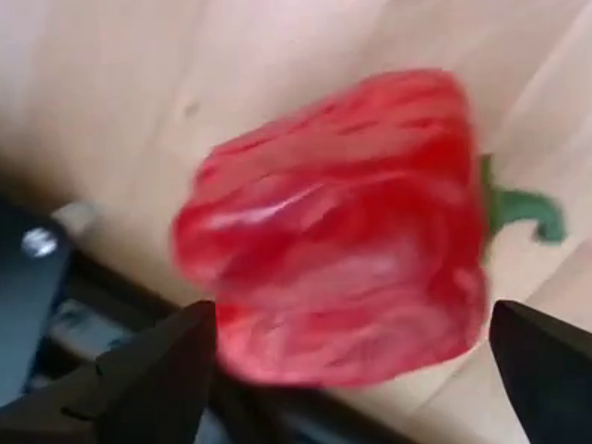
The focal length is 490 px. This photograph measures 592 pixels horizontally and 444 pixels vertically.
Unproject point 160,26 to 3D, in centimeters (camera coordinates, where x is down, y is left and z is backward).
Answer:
(-6.2, 4.3, -15.6)

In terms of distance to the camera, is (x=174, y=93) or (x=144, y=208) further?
(x=144, y=208)

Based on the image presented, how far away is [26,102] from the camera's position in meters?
0.177

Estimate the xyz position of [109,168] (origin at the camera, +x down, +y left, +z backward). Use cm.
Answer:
(-2.0, 6.9, -18.2)

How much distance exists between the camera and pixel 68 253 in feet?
0.589

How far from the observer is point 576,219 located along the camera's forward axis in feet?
0.518

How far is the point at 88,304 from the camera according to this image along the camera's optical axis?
0.197m

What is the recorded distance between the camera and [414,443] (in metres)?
0.227

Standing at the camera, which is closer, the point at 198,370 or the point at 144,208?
the point at 198,370

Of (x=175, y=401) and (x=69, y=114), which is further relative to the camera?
(x=69, y=114)

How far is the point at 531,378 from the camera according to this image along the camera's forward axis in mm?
83

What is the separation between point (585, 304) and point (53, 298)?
0.199m

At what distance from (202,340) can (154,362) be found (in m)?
0.025

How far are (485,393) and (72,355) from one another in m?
0.184

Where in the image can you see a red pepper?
[337, 223]

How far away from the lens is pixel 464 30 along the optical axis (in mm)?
141

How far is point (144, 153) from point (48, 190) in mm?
48

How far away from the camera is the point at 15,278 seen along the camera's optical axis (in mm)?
185
